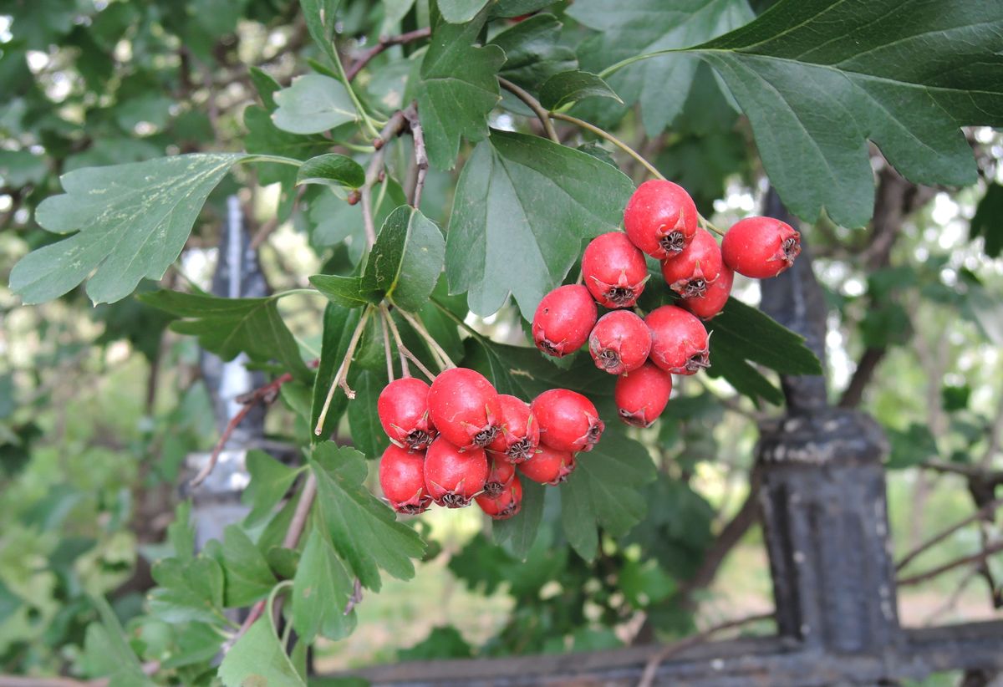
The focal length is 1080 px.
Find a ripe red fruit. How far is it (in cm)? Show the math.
Position in the image: (660, 219)
Opposite edges: (656, 180), (665, 257)
Apparent size = √((665 − 656)² + (257 − 180)²) = 78 px
True size ≈ 1.2 cm
Depth = focal length × true size / apparent size = 1080 × 1.2 / 78 = 16.6 cm
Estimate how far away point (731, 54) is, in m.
0.206
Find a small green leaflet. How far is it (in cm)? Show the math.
Position in the image: (119, 226)
Opposite edges: (14, 290), (242, 155)
Apparent size = √((242 − 14)² + (290 − 155)²) = 265 px
True size ≈ 4.8 cm
Depth = focal length × true size / apparent size = 1080 × 4.8 / 265 = 19.6 cm
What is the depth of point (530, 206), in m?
0.191
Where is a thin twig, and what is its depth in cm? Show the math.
Position in the image: (611, 140)
Opposite edges: (550, 112), (664, 175)
Apparent size = √((664 − 550)² + (175 − 112)²) = 130 px
True size ≈ 2.2 cm
Depth = focal length × true size / apparent size = 1080 × 2.2 / 130 = 18.3 cm
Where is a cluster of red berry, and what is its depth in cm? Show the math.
Position in the image: (667, 323)
Opposite edges: (552, 355), (766, 216)
Apparent size = √((766 − 552)² + (355 − 216)²) = 255 px
True size ≈ 4.0 cm
Depth = focal length × true size / apparent size = 1080 × 4.0 / 255 = 16.9 cm
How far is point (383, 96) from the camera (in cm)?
27.4
